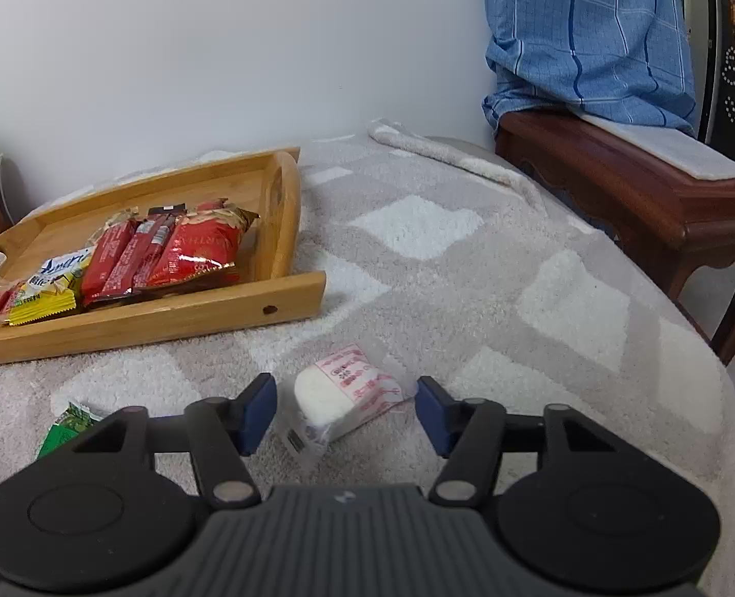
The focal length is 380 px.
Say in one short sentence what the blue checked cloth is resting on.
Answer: The blue checked cloth is on a dark reddish-brown wooden piece of furniture, partly over a pale pad.
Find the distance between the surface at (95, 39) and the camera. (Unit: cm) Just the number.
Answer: 40.7
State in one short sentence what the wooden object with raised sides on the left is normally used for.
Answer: It is a tray, normally used for carrying or serving food and drinks.
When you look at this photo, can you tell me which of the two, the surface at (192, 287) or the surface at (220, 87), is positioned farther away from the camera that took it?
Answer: surface at (220, 87)
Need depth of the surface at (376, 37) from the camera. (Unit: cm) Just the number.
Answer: 50.9
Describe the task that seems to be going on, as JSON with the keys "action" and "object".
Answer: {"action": "picking up or putting down with the gripper", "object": "white item in a clear wrapper with red print"}
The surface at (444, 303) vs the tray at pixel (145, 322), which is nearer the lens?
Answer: tray at pixel (145, 322)
